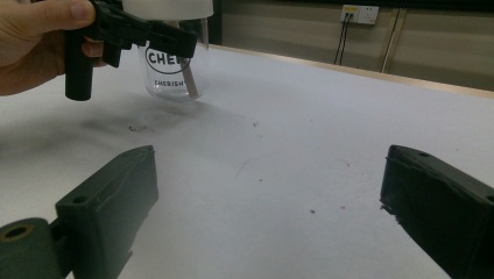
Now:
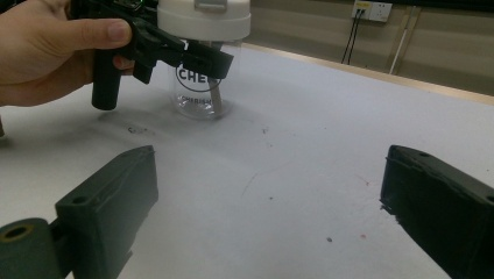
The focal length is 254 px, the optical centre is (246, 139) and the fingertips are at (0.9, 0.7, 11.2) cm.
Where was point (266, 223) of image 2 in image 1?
[259, 208]
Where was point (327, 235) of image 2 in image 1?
[320, 222]
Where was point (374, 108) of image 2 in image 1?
[360, 102]
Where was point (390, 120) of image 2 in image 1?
[376, 112]
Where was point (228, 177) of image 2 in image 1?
[221, 166]
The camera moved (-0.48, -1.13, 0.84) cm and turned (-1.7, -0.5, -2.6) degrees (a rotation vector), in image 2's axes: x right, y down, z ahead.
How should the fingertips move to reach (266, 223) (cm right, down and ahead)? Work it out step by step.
Match in image 1: (259, 208)
Lens distortion: small
Without the rotation = (259, 208) rotated by (1.7, 0.5, 2.6) degrees = (258, 201)
Parallax in y = 201 - 223 = -22 px
Pixels from centre = 201 - 139 = 62 px
Depth = (focal length * move down - pixels from centre * move ahead) / parallax = (254 * (-1.13) - 62 * 0.84) / (-22) = (-287.02 - 52.08) / (-22) = -339.1 / (-22) = 15.4 cm
Right of the camera = (x - centre x) * depth / focal length = (266 - 246) * 15.4 / 254 = 1.2 cm
Down from the camera = (y - centre y) * depth / focal length = (223 - 139) * 15.4 / 254 = 5.1 cm
Offset = (right, down, depth) - fingertips = (1.2, 5.1, 15.4) - (0.9, 0.7, 11.2) = (0.3, 4.4, 4.2) cm
Between the fingers? no
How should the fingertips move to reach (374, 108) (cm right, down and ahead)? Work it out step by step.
Match in image 1: (360, 102)
Lens distortion: small
Without the rotation = (360, 102) rotated by (1.7, 0.5, 2.6) degrees = (365, 99)
Parallax in x = 365 - 374 = -9 px, too small to triangulate
Depth: about 29.6 cm
Right of the camera = (x - centre x) * depth / focal length = (374 - 246) * 29.6 / 254 = 14.9 cm
Down from the camera = (y - centre y) * depth / focal length = (108 - 139) * 29.6 / 254 = -3.6 cm
Offset = (right, down, depth) - fingertips = (14.9, -3.6, 29.6) - (0.9, 0.7, 11.2) = (14.0, -4.3, 18.4) cm
Between the fingers? no
